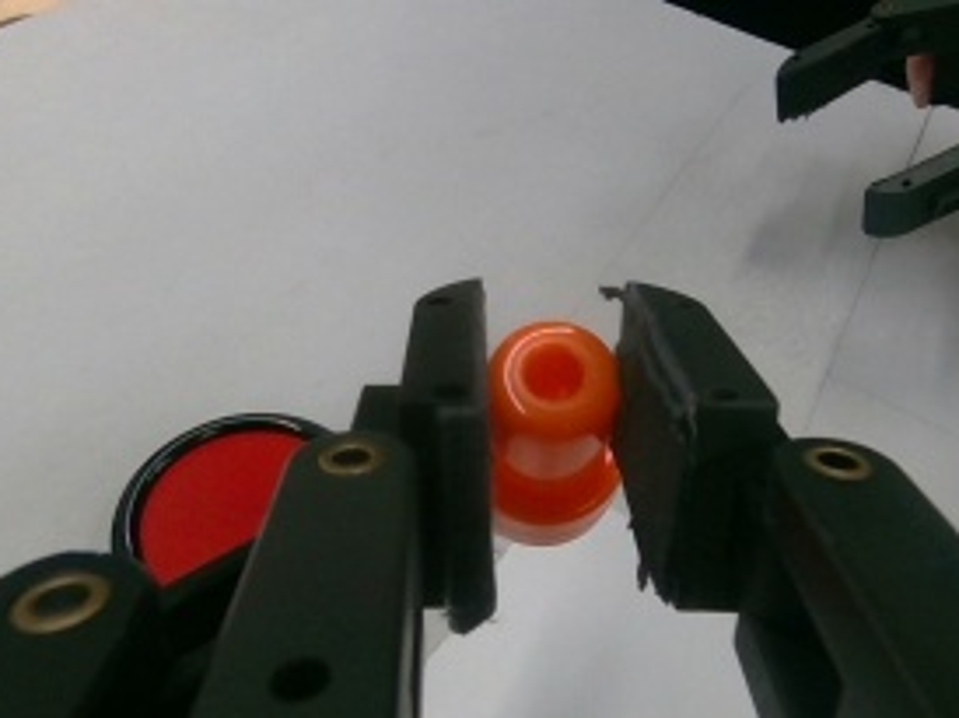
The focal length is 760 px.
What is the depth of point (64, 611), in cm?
6.1
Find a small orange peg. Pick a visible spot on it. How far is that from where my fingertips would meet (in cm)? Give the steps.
Where the fingertips would meet: at (534, 387), depth ≈ 10.8 cm
Small orange peg: at (554, 376), depth ≈ 11.1 cm
Forward = object depth - fingertip depth = 11.1 - 10.8 = 0.3 cm
Right of the fingertips ≈ 0.3 cm
Down from the fingertips ≈ -0.2 cm
Straight-line distance = √(forward² + right² + down²) = √(0.3² + 0.3² + (-0.2)²) = 0.5 cm
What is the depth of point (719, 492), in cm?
8.6
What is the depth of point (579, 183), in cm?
33.2
